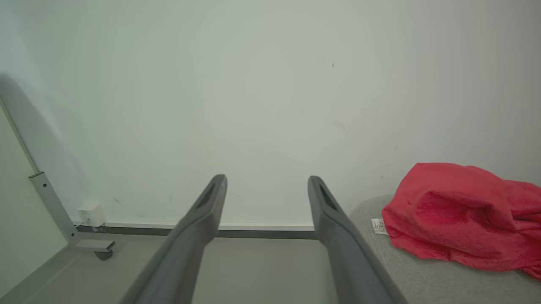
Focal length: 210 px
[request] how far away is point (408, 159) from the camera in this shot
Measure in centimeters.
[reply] 61.0 centimeters.
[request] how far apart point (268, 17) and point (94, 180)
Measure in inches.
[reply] 35.3 inches.
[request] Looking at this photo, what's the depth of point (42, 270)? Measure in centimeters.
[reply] 68.0 centimeters.
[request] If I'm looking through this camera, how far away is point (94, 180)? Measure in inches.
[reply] 32.8 inches.
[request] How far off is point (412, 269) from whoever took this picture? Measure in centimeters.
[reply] 26.6 centimeters.
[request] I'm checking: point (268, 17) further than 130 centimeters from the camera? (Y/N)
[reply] N.
